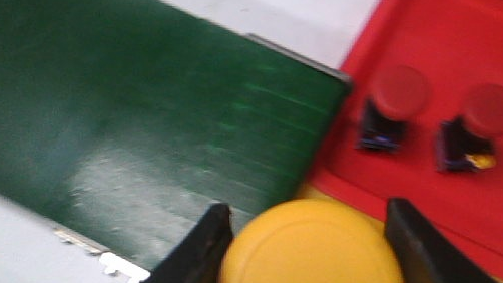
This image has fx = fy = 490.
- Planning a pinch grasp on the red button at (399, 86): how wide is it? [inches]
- 1.4 inches
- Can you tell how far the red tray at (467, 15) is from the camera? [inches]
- 16.9 inches
